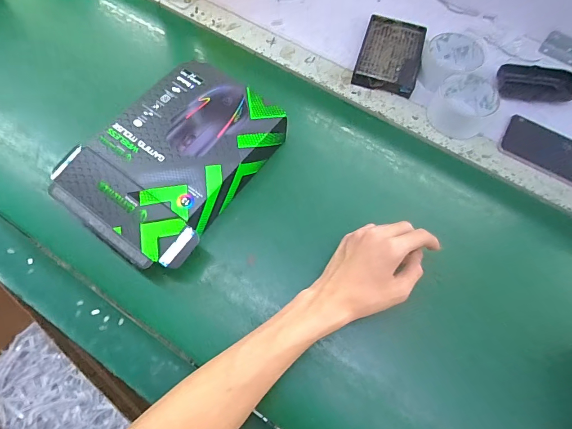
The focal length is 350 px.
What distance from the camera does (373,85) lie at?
51.4 cm

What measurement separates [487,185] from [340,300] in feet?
0.896

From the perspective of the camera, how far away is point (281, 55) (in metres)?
0.548

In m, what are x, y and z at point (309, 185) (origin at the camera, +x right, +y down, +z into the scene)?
(0.031, -0.039, 0.469)

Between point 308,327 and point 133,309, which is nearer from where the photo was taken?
point 308,327

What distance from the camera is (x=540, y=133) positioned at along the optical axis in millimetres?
476

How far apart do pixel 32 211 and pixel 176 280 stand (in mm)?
203

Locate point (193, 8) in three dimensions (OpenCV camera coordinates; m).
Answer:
(-0.152, -0.338, 0.581)

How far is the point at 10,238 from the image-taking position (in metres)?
0.416

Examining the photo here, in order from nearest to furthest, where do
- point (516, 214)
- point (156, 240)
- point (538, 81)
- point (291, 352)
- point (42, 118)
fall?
point (291, 352) → point (156, 240) → point (516, 214) → point (42, 118) → point (538, 81)

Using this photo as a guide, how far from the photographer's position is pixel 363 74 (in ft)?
1.659

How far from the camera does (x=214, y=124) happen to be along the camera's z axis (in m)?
0.424

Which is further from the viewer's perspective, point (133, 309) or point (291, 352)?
point (133, 309)

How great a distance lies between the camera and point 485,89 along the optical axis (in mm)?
490

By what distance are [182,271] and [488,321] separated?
36.0cm

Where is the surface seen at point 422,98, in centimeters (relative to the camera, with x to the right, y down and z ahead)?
(19.6, -16.7, 50.7)

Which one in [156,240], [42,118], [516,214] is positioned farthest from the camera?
[42,118]

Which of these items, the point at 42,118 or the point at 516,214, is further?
the point at 42,118

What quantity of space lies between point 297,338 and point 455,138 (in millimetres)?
356

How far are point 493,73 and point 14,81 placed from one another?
27.72 inches

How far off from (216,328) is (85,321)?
0.458ft

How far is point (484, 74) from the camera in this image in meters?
0.530

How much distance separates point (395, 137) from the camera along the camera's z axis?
48.7 centimetres
